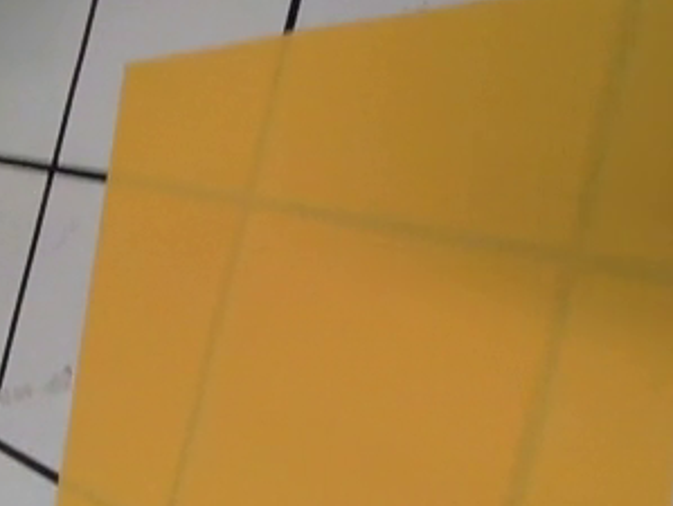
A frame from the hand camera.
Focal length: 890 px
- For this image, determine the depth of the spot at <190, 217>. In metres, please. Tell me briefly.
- Measured from the camera, the spot at <190, 217> is 0.269 metres away.
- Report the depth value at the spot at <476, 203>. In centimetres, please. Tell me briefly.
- Along the camera's viewing axis, the spot at <476, 203> is 21.0 centimetres out.
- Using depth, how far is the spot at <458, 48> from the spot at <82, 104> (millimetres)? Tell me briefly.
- The Euclidean distance from the spot at <458, 48> to the spot at <82, 104> measures 151 millimetres.
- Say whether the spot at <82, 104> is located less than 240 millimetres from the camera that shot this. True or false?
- False
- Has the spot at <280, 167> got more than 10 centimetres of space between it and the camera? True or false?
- True
